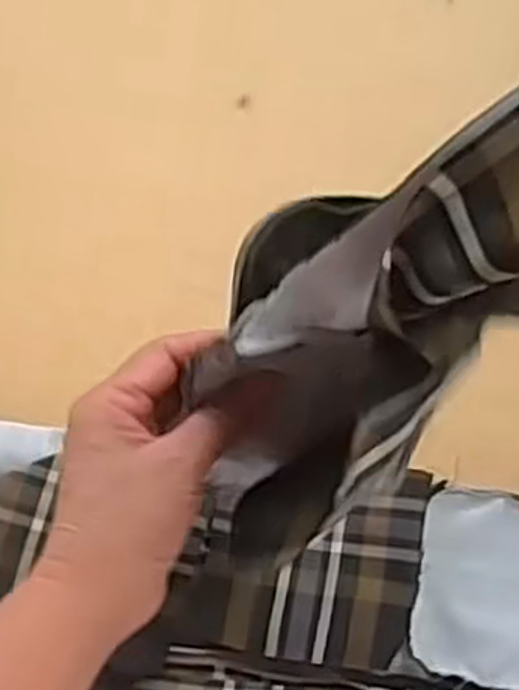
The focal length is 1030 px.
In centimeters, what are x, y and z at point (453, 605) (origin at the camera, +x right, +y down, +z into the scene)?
(11.2, 15.1, 59.6)

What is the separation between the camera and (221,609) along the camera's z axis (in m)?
0.574

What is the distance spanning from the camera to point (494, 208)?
0.980 ft

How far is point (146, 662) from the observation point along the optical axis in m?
0.573

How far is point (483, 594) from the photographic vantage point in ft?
1.977

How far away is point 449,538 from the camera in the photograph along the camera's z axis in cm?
60.5

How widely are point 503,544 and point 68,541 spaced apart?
12.28 inches

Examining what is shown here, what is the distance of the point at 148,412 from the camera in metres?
0.429

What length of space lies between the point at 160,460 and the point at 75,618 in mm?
70

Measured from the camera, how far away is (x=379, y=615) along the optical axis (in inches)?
22.29

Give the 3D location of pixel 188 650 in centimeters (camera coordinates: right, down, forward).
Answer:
(-4.0, 17.5, 57.6)

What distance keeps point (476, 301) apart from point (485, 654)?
10.59 inches

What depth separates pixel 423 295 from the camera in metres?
0.328

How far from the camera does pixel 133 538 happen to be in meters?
0.392

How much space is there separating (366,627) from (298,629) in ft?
0.123

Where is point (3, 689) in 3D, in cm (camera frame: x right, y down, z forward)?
(-9.1, 12.3, 35.1)

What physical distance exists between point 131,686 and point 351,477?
0.262 meters

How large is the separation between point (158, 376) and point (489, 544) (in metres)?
0.268
